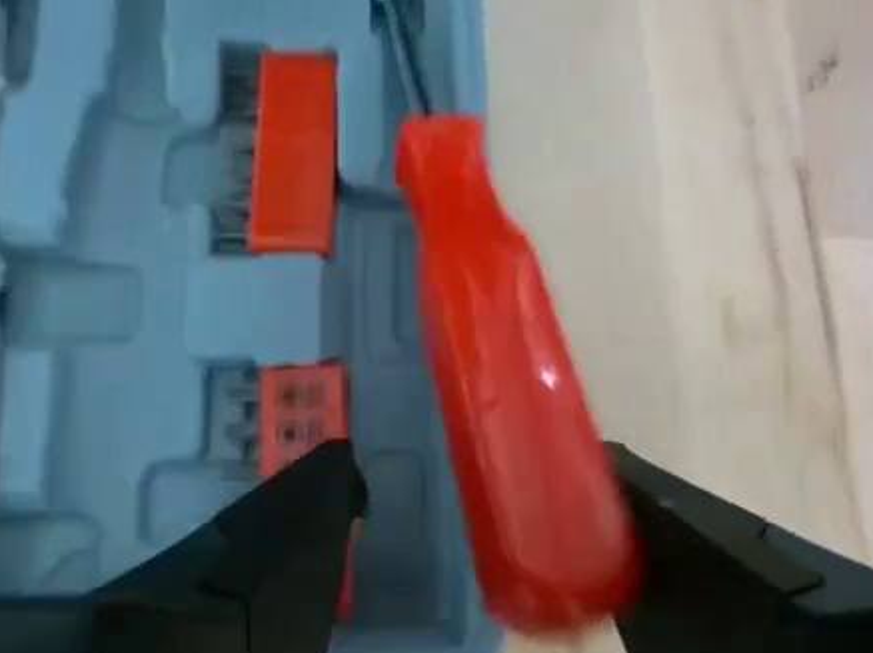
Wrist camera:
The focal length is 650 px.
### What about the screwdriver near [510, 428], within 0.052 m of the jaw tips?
Yep

